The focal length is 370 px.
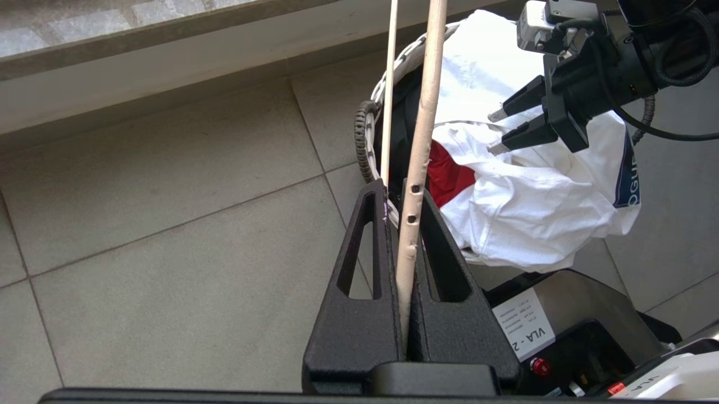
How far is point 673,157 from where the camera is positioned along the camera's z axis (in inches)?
38.70

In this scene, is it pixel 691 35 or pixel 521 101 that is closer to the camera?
pixel 691 35

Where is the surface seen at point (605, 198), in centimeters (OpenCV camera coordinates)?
(30.5, -0.9, 45.0)

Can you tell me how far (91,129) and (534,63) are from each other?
0.793m

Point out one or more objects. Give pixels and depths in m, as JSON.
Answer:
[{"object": "cloth", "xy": [539, 207], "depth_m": 0.422}]

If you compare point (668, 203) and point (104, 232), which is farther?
point (668, 203)

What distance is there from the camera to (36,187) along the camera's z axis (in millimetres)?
699

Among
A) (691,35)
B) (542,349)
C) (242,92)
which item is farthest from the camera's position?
(242,92)

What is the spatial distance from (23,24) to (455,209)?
0.619 m

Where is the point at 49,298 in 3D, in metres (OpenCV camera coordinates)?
(-0.580, 0.174, 0.684)

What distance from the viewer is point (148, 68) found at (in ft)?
2.009

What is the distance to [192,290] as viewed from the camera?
0.730 metres

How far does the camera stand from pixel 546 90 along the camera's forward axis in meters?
0.333

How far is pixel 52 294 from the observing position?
685 millimetres

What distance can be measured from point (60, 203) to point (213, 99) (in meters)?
0.356

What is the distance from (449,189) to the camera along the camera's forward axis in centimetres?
50.3

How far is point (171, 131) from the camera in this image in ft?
2.484

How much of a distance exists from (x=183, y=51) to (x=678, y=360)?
2.630ft
